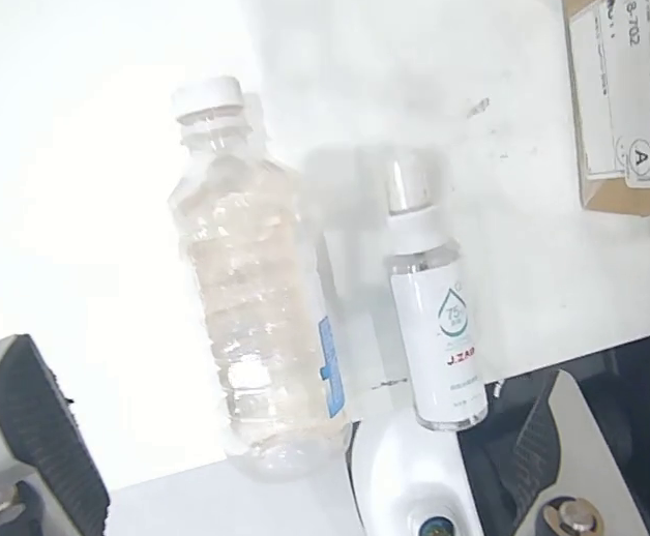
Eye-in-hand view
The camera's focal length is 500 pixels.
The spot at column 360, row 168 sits 27 cm from the camera.
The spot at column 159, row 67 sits 25 cm from the camera.
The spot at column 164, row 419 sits 28 cm from the camera.
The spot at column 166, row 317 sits 27 cm from the camera.
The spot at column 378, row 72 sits 26 cm from the camera.
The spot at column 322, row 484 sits 95 cm from the camera.
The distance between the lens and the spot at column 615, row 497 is 9 cm.
